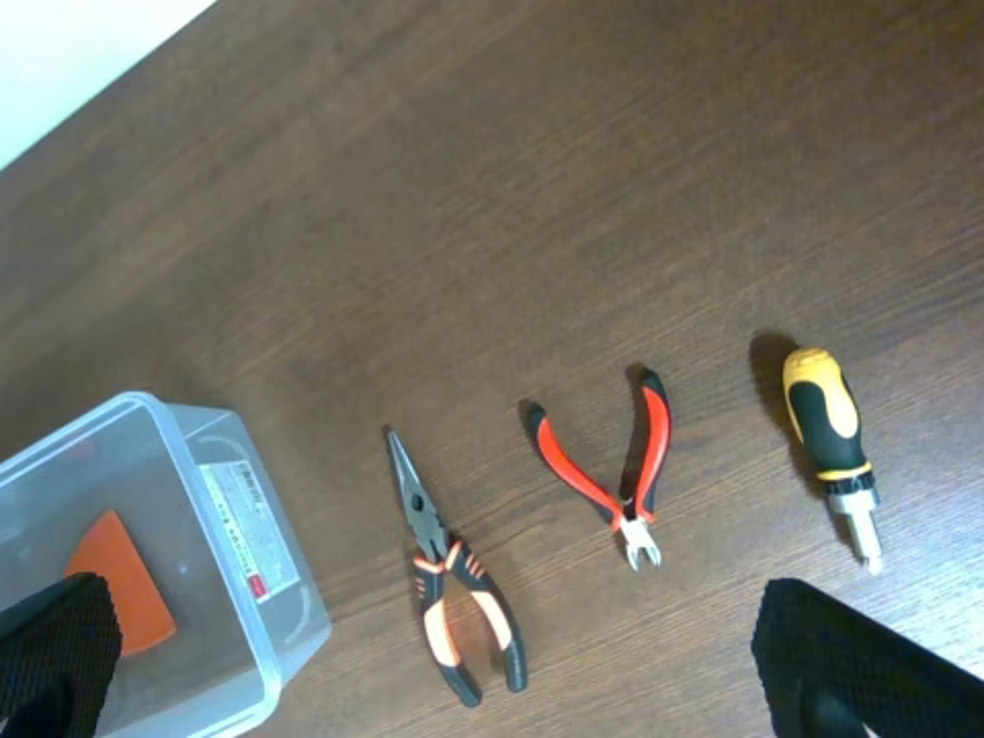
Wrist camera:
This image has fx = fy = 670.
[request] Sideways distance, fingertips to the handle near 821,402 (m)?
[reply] 0.192 m right, more or less.
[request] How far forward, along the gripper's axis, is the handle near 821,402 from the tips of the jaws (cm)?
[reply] 22.3 cm forward.
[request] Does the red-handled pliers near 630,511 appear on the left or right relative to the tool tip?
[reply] Right, judging by the image.
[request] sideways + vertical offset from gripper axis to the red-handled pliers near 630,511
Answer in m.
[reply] Shift 0.108 m right and 0.157 m down.
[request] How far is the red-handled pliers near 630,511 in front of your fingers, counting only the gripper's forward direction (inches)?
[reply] 9.2 in or so.
